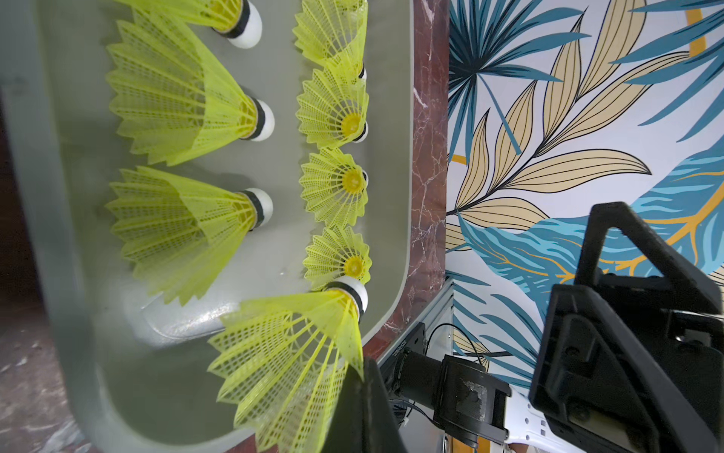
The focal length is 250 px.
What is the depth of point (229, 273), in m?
0.180
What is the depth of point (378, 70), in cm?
27.7
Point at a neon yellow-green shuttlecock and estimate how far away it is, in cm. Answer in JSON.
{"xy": [333, 181], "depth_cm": 24.6}
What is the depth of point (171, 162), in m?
0.121
